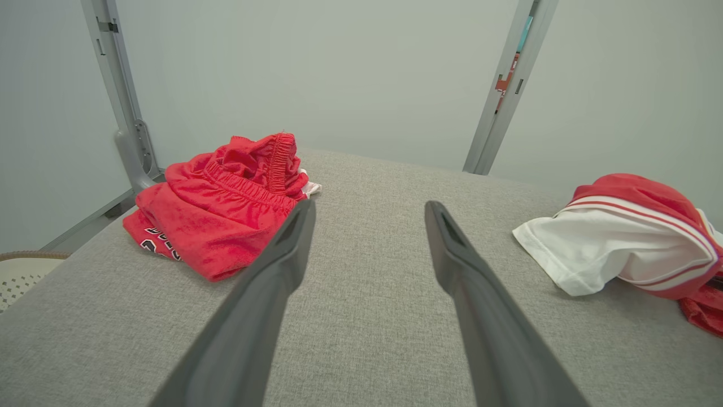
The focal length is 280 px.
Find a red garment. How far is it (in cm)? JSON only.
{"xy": [207, 219], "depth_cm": 22.6}
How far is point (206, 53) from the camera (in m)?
0.690
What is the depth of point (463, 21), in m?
0.600
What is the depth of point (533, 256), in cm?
28.4
